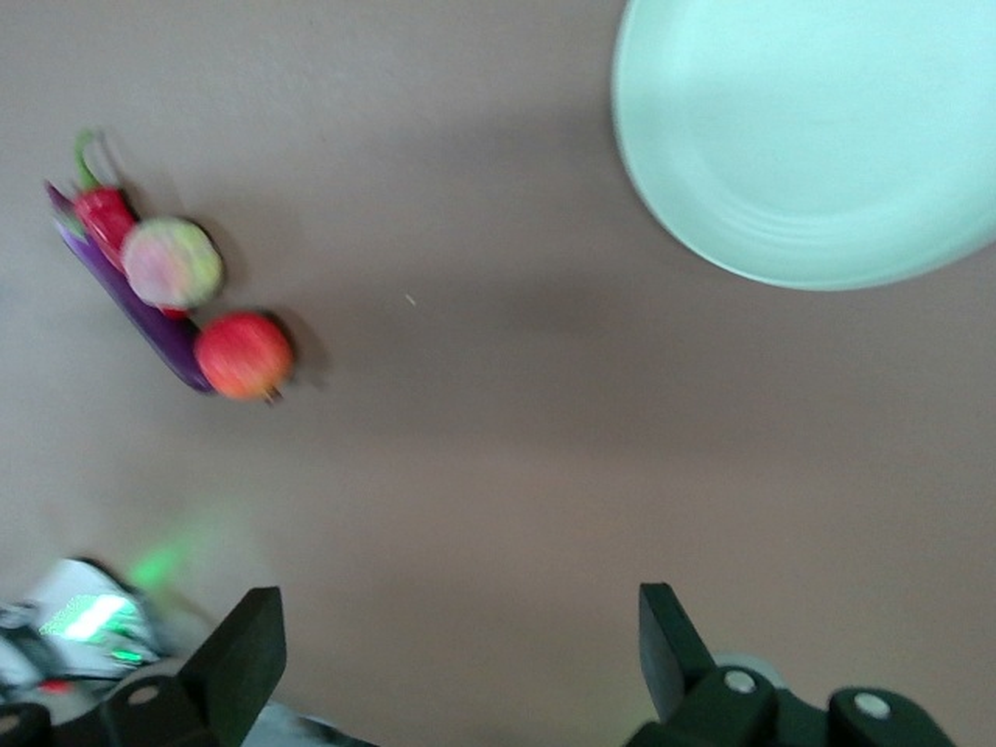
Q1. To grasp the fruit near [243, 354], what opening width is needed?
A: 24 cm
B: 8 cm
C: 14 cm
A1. B

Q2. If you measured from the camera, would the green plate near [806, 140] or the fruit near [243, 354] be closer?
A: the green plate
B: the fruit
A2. A

